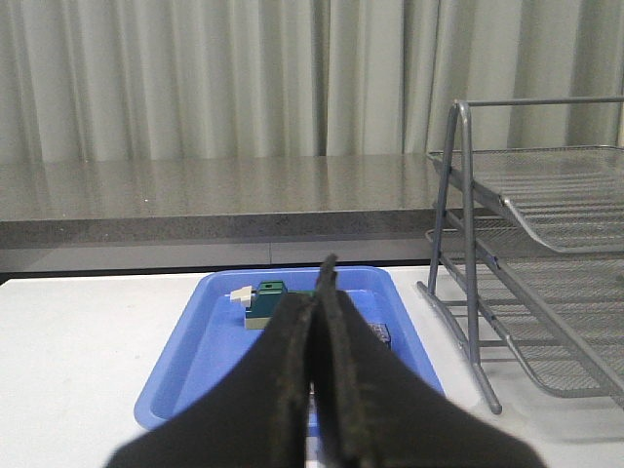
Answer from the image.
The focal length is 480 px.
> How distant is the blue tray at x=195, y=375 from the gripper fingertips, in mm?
402 mm.
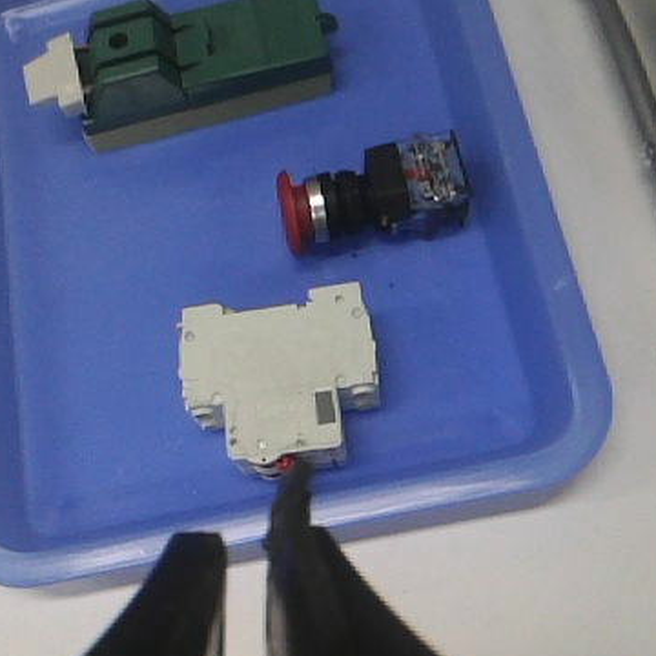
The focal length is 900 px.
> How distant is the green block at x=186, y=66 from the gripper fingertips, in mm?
323 mm.
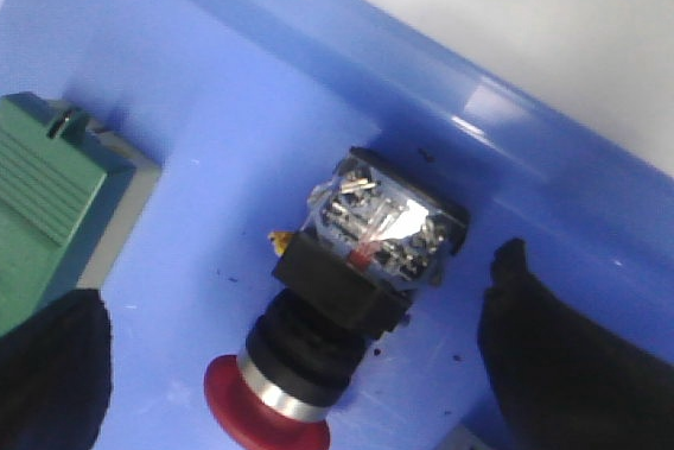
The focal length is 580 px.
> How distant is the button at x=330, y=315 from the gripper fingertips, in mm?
20 mm.
